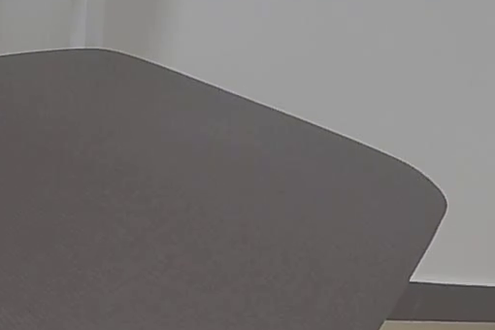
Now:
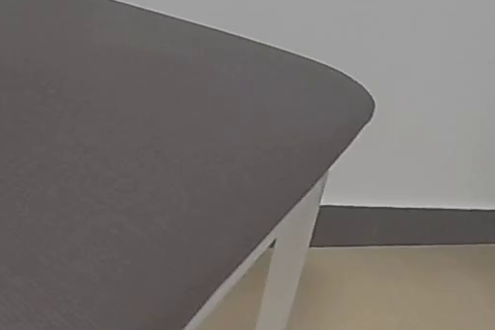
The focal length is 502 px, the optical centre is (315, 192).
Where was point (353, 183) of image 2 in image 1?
hidden
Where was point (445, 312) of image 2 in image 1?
out of view
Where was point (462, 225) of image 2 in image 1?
out of view
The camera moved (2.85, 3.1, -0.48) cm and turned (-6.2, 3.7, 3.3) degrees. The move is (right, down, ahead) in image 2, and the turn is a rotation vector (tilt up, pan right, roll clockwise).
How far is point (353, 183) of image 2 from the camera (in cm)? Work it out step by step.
Same point in image 1: hidden, so can't triangulate
Depth ~ 88.4 cm
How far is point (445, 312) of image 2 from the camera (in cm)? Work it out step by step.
Same point in image 1: out of view, so can't triangulate
Depth ~ 85.5 cm
